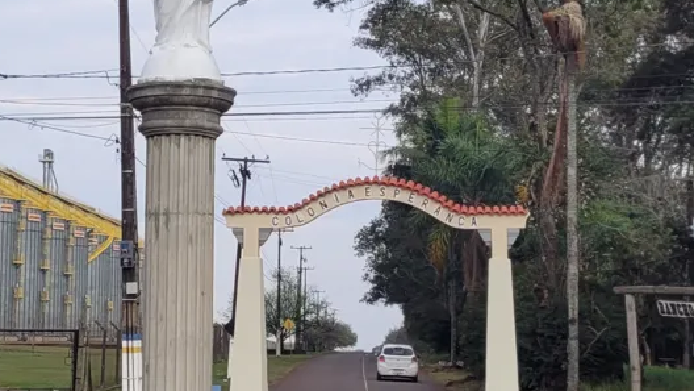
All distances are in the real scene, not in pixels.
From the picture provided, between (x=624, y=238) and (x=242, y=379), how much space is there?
14769 millimetres

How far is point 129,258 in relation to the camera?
28.0 metres

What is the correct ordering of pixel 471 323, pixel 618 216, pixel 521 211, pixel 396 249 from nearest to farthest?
pixel 521 211, pixel 618 216, pixel 471 323, pixel 396 249

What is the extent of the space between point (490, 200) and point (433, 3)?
6.38 m

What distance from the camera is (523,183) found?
117ft

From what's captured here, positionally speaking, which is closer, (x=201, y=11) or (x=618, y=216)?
(x=201, y=11)

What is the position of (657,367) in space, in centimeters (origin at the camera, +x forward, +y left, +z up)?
(4827, -1048, -580)

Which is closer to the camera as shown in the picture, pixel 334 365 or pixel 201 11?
pixel 201 11

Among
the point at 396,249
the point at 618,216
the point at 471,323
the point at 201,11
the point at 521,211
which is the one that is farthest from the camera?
the point at 396,249

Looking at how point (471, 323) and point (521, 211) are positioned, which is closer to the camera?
point (521, 211)

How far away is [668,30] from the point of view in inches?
1402

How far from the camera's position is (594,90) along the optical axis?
41881 mm

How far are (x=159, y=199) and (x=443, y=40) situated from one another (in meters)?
33.6

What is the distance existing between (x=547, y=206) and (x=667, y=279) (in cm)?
1193

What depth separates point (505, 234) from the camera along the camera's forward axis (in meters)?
25.1

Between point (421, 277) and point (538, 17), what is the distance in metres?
27.3

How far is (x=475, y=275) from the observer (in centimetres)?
4251

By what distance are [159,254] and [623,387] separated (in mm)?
17610

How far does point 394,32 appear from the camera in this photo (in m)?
48.0

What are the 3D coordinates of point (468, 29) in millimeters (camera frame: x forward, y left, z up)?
(46969, -4098, 5613)

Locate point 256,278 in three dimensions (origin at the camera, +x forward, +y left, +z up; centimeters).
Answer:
(2575, 168, -154)

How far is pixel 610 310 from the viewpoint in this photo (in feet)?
113

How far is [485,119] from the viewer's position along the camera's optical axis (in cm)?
4236
